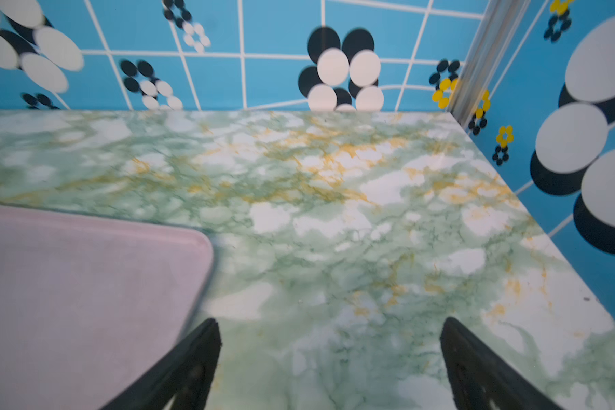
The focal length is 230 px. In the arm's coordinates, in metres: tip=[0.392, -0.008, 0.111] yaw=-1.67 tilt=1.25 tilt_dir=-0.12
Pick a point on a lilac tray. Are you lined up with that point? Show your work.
Lilac tray: pixel (93, 285)
Going straight down, the gripper lands at: (317, 378)
Gap right in the picture ≈ -0.189 m
Gap up in the picture ≈ 0.056 m
Picture right, in the arm's axes = (cos(yaw), sin(yaw)) = (cos(-1.67), sin(-1.67)) = (-0.099, -0.995)
Picture up, in the arm's axes = (-sin(yaw), cos(yaw)) = (0.995, -0.099)
Move = gap right * picture right + gap up * picture up = -0.189 * (-0.099, -0.995) + 0.056 * (0.995, -0.099) = (0.074, 0.183) m
Target = tip + move = (0.392, -0.008) + (0.074, 0.183) = (0.466, 0.175) m
Length of the move = sqrt(0.074^2 + 0.183^2) = 0.197 m
Lined up (within 0.02 m)? 0.197 >= 0.02, so no
